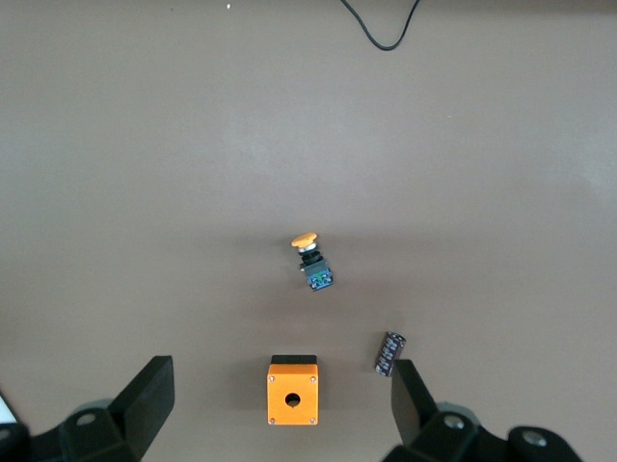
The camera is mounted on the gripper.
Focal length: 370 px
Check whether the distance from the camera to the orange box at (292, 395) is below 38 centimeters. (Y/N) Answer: N.
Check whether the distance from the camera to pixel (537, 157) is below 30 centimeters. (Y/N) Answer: N.
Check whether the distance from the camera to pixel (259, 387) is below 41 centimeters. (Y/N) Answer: N.
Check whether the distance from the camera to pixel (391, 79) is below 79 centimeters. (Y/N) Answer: Y.
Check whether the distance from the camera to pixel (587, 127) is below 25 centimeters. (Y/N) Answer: N.
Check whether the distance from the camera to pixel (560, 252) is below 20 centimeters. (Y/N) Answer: N.
